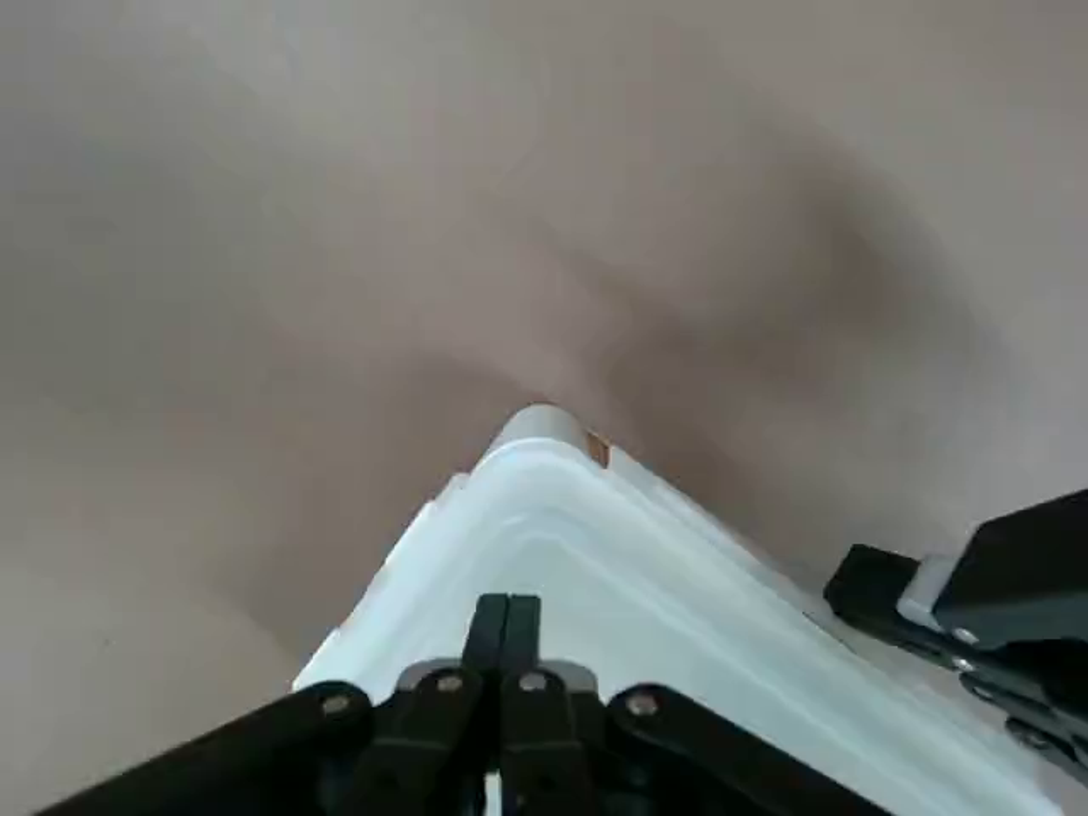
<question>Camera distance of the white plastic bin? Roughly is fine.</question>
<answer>16 cm.</answer>
